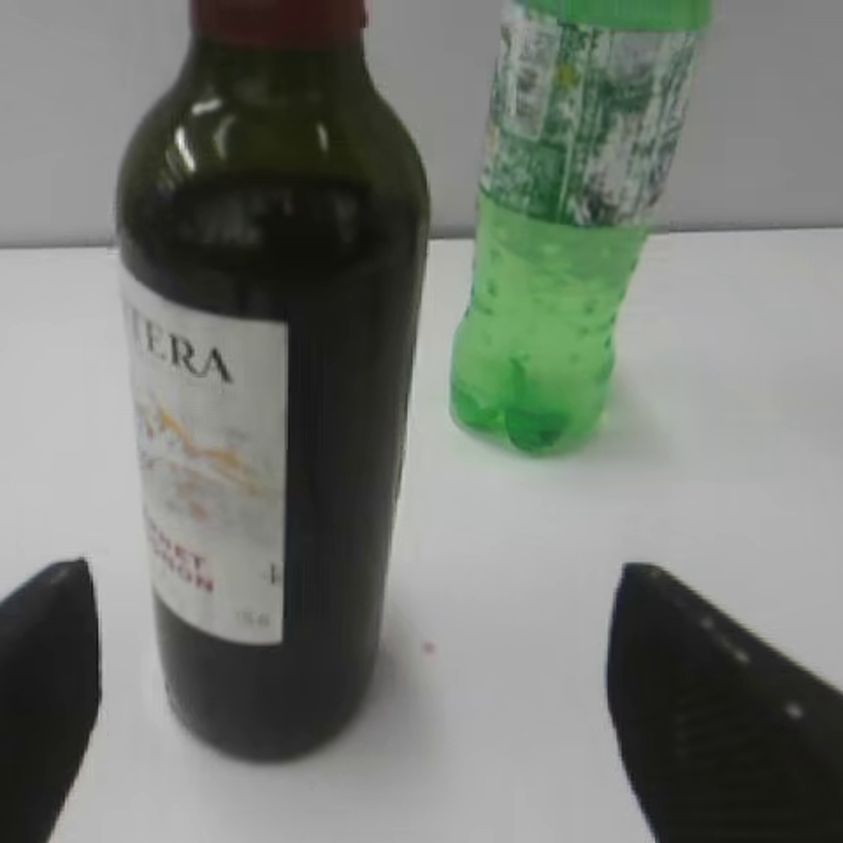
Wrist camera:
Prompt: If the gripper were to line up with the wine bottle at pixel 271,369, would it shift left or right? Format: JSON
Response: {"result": "left"}

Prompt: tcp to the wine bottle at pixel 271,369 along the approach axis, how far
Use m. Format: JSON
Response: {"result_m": 0.041}

